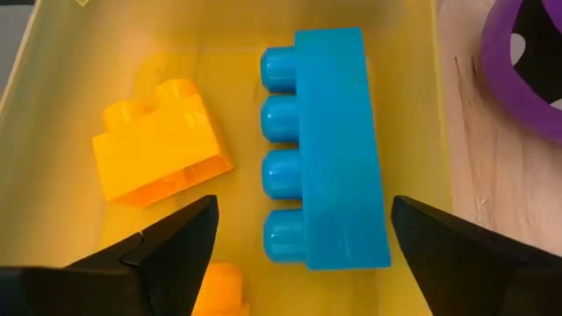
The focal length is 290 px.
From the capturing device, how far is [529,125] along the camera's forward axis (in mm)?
153

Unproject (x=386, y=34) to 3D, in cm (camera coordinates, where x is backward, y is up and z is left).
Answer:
(-16.3, 7.3, -6.0)

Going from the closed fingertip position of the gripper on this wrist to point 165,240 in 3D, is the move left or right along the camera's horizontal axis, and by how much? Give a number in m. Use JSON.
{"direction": "left", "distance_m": 0.039}

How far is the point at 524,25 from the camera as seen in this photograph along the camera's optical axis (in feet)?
0.41

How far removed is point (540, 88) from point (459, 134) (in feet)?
0.15

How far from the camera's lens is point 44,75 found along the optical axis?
0.14m

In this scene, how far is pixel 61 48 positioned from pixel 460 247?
195 mm

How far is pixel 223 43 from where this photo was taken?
7.67 inches

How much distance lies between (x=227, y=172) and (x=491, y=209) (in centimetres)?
15.3

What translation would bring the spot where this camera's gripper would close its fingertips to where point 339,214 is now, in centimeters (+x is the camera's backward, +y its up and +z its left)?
(-2.1, -0.6, -1.6)

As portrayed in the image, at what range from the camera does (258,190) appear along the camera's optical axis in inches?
6.68

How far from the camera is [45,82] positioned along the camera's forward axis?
141 mm

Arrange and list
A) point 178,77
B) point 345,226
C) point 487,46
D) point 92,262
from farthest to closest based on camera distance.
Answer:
point 178,77 → point 487,46 → point 345,226 → point 92,262

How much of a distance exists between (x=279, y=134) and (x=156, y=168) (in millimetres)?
64

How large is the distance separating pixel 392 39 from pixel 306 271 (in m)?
0.14

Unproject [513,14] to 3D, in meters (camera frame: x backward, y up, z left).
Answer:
(-0.132, 0.069, -0.108)

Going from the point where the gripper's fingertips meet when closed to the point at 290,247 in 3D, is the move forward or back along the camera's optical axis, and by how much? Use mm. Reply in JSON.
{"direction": "forward", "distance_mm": 22}

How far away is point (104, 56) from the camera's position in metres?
0.17

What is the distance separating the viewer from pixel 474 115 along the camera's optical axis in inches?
6.83

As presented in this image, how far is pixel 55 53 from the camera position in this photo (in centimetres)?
14.5

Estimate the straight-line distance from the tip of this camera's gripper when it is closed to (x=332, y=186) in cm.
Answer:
2.8

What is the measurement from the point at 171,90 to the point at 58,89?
5.7 centimetres

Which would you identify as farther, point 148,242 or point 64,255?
point 64,255

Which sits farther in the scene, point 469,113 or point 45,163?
point 469,113

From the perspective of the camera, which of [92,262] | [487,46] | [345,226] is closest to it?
[92,262]

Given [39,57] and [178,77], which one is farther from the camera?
[178,77]

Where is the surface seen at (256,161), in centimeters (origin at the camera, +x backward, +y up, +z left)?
(-17.4, 0.0, 1.6)
